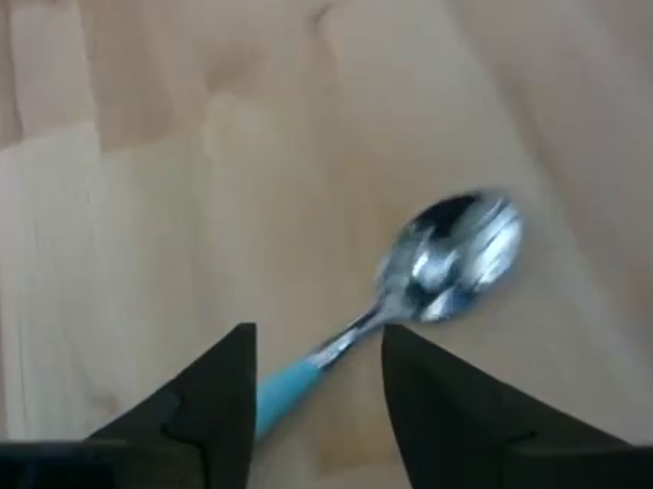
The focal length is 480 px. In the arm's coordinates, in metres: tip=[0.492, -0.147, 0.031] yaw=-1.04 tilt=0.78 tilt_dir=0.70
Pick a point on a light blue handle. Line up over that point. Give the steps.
Light blue handle: pixel (284, 387)
Where the gripper would land: (329, 365)
Error right in the picture ≈ -0.013 m
Error up in the picture ≈ -0.006 m
Picture right, in the arm's axes = (cos(yaw), sin(yaw)) = (cos(-1.04), sin(-1.04)) = (0.506, -0.862)
Picture up, in the arm's axes = (-sin(yaw), cos(yaw)) = (0.862, 0.506)
Move = error right · picture right + error up · picture up = -0.013 · (0.506, -0.862) + (-0.006) · (0.862, 0.506) = (-0.012, 0.008) m
Target = tip + move = (0.492, -0.147) + (-0.012, 0.008) = (0.480, -0.139) m
Distance to move = √((-0.012)² + 0.008²) = 0.014 m
Lined up before the move (within 0.02 m)? 0.014 < 0.02, so yes
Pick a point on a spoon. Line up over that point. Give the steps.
Spoon: pixel (455, 248)
Where the gripper would land: (329, 365)
Error right in the picture ≈ 0.036 m
Error up in the picture ≈ 0.029 m
Picture right, in the arm's axes = (cos(yaw), sin(yaw)) = (cos(-1.04), sin(-1.04)) = (0.506, -0.862)
Picture up, in the arm's axes = (-sin(yaw), cos(yaw)) = (0.862, 0.506)
Move = error right · picture right + error up · picture up = 0.036 · (0.506, -0.862) + 0.029 · (0.862, 0.506) = (0.043, -0.016) m
Target = tip + move = (0.492, -0.147) + (0.043, -0.016) = (0.535, -0.163) m
Distance to move = √(0.043² + (-0.016)²) = 0.046 m
Lined up before the move (within 0.02 m)? 0.046 ≥ 0.02, so no
